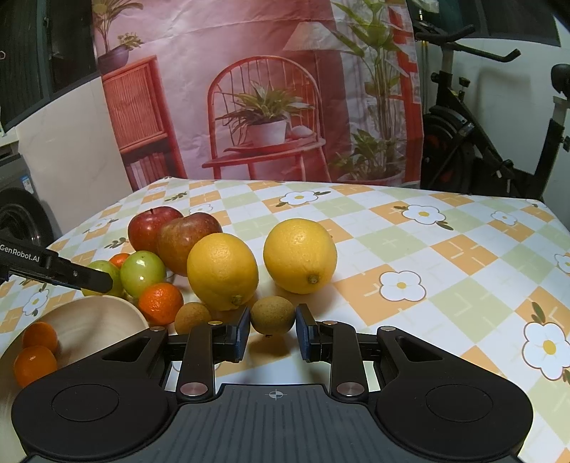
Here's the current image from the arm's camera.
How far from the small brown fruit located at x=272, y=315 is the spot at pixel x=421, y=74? ~134.9 cm
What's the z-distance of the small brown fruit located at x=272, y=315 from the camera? ~13.6 cm
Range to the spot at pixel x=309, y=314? ~12.1 cm
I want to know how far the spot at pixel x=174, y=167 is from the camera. ~86.0 cm
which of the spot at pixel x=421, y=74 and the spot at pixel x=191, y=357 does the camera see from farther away the spot at pixel x=421, y=74
